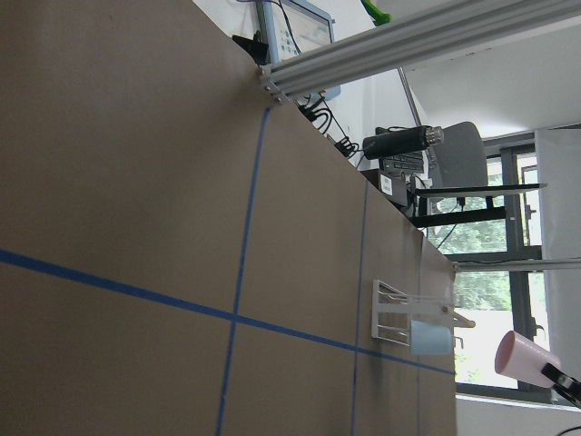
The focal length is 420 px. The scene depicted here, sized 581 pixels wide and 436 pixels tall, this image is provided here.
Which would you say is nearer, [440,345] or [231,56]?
[231,56]

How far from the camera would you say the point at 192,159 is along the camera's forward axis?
0.56 meters

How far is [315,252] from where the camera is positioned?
80.3cm

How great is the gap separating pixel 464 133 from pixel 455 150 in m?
0.10

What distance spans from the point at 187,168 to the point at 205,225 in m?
0.08

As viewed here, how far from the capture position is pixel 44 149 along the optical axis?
405 millimetres

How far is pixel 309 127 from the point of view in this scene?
82.6 cm

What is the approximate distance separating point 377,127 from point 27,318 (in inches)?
47.62

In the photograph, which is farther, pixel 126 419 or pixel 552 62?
pixel 552 62

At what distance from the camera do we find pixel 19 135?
388 mm

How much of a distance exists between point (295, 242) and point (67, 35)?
45.8 centimetres

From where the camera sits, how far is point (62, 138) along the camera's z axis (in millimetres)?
420

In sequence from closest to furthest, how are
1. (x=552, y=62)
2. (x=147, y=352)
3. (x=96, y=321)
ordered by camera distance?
(x=96, y=321), (x=147, y=352), (x=552, y=62)

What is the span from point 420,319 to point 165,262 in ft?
2.32

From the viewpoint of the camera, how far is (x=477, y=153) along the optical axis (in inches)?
87.44

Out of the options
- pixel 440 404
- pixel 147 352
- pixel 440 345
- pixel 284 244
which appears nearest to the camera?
pixel 147 352

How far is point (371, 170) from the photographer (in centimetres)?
121.3

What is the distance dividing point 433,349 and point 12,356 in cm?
79.2

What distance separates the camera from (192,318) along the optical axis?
0.54 m

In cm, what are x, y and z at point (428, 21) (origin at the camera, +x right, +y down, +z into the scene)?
(17.5, -25.5, 54.0)

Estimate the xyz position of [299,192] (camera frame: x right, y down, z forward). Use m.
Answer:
(0.015, -0.052, 0.774)

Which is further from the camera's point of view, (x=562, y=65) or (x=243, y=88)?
(x=562, y=65)

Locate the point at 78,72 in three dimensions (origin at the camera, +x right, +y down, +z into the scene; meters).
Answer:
(-0.222, -0.155, 0.441)
